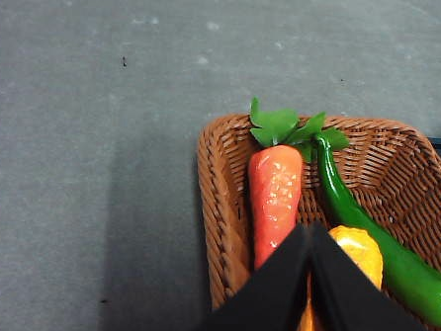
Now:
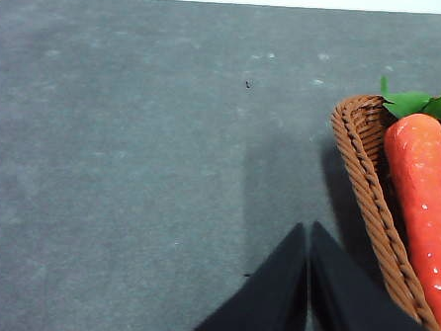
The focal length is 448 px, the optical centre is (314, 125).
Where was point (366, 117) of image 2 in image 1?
[235, 137]
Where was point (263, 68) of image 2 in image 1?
[144, 39]
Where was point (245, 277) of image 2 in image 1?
[102, 303]
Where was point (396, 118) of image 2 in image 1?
[262, 146]
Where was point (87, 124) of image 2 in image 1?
out of view
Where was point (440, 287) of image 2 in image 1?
hidden
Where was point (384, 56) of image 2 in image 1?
[275, 29]
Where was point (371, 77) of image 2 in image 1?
[259, 57]
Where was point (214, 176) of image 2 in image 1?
[77, 185]
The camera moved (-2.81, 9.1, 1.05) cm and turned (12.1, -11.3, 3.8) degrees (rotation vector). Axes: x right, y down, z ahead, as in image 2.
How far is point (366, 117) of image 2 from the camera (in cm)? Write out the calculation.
In image 1: (235, 137)
Lens distortion: small
Without the rotation = (235, 137) rotated by (-12.1, 11.3, -3.8) degrees = (328, 235)
Parallax in y = 235 - 117 = 118 px
Pixels from centre = 235 - 125 = 110 px
Depth = (focal length * move down - pixels from centre * move ahead) / parallax = (448 * 9.1 - 110 * 1.05) / 118 = (4076.8 - 115.5) / 118 = 3961.3 / 118 = 33.6 cm
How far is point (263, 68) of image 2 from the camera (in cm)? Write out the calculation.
In image 1: (144, 39)
Lens distortion: small
Without the rotation = (144, 39) rotated by (-12.1, 11.3, -3.8) degrees = (239, 145)
Parallax in y = 145 - 68 = 77 px
Pixels from centre = 145 - 125 = 20 px
Depth = (focal length * move down - pixels from centre * move ahead) / parallax = (448 * 9.1 - 20 * 1.05) / 77 = (4076.8 - 21) / 77 = 4055.8 / 77 = 52.7 cm
